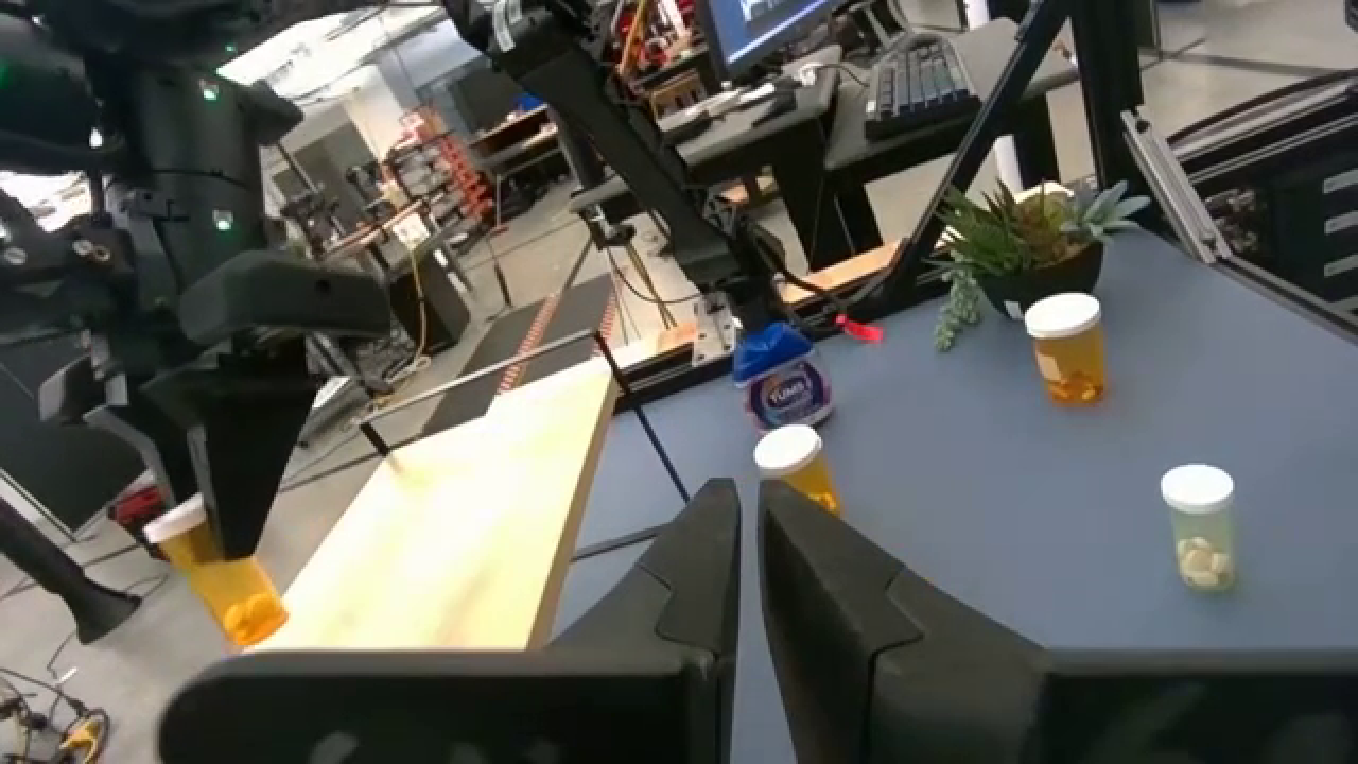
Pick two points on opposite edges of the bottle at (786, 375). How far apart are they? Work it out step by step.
Real span ~ 6.9 cm
Endpoints: (741, 394), (820, 362)
Apparent span = sqrt((820 - 741)**2 + (394 - 362)**2) = 85 px
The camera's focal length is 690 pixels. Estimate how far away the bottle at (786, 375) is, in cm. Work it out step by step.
Depth = focal length * real span / apparent span = 690 * 6.9 / 85 = 56.0 cm
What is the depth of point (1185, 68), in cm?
287.3
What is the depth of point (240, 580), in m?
0.275
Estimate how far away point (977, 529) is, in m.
0.416
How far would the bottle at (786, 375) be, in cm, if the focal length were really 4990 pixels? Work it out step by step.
Depth = focal length * real span / apparent span = 4990 * 6.9 / 85 = 405.1 cm
